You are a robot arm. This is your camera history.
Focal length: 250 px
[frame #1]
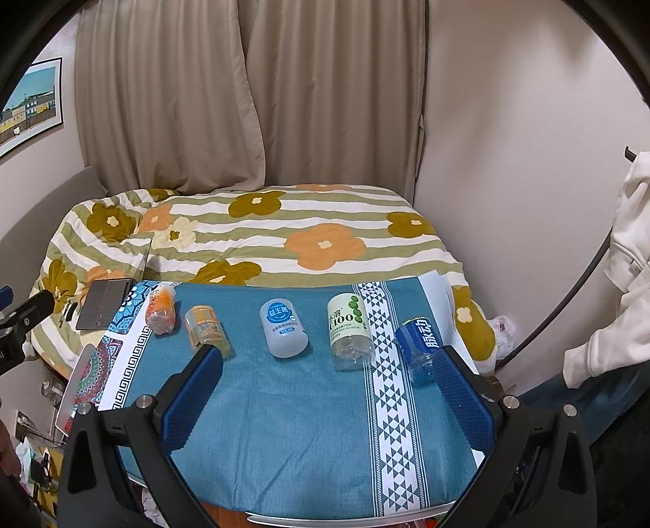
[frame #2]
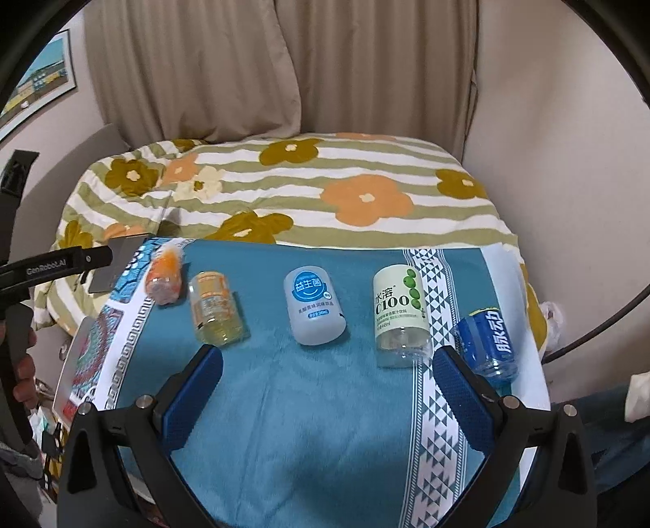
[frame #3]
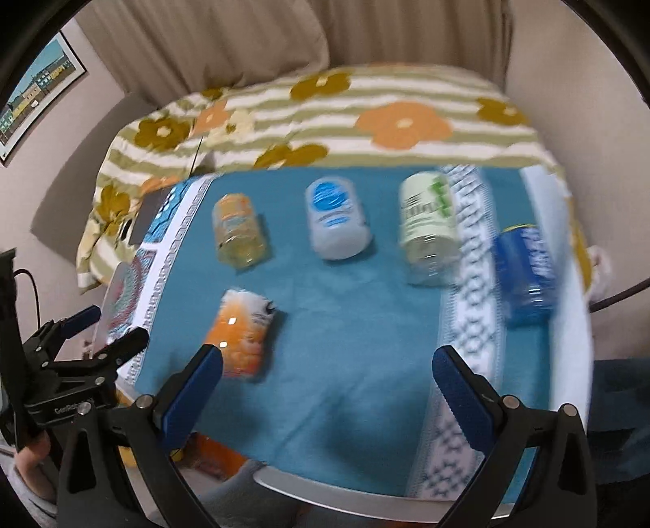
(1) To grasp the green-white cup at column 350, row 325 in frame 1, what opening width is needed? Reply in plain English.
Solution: It measures about 5.9cm.
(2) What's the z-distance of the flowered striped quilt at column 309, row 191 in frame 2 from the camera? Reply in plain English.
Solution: 80.3cm.
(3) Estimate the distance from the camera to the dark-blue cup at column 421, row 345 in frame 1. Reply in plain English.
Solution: 32.4cm.
